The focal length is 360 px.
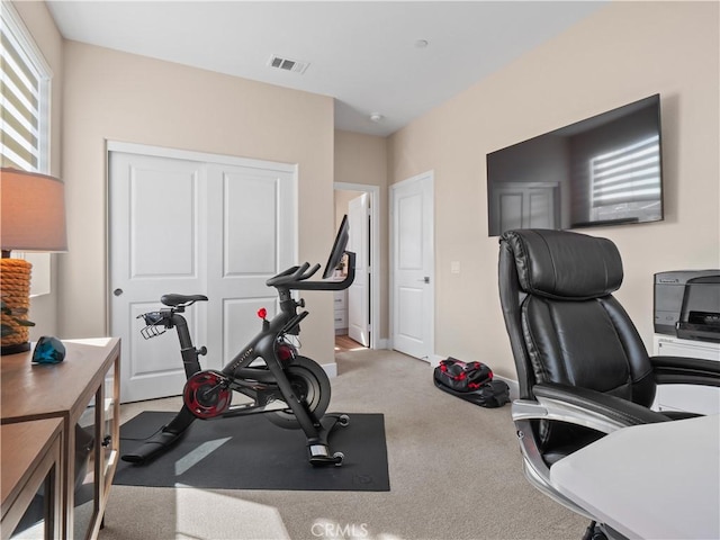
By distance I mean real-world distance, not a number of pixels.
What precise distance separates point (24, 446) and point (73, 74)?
10.3 ft

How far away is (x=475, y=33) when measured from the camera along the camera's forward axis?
8.77ft

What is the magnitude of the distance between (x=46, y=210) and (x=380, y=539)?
1.74 meters

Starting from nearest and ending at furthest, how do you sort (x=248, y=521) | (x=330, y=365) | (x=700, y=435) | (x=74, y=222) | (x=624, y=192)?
(x=700, y=435) < (x=248, y=521) < (x=624, y=192) < (x=74, y=222) < (x=330, y=365)

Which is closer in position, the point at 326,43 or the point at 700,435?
the point at 700,435

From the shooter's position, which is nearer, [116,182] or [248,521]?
[248,521]

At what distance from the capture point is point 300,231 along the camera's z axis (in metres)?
3.54

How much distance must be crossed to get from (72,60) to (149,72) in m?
0.50

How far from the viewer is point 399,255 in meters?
4.66

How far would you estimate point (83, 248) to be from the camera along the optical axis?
276cm

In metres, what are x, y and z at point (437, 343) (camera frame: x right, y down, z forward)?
(0.85, 0.81, 3.97)

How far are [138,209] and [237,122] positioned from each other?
1.15m

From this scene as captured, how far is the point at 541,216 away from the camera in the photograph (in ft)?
9.04

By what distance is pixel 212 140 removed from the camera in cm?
318

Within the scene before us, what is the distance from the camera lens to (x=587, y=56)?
253cm

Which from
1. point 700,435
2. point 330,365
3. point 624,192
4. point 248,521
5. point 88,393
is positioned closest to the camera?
point 700,435

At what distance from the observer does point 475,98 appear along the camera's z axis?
3.44 metres

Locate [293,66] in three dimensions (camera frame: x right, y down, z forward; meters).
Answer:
(-0.57, -1.74, 3.10)

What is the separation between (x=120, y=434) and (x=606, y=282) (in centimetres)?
288

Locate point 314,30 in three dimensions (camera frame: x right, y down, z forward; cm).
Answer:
(-33, -174, 263)

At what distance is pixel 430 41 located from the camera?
9.07ft

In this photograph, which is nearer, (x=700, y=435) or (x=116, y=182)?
(x=700, y=435)

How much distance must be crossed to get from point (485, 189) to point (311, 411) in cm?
245
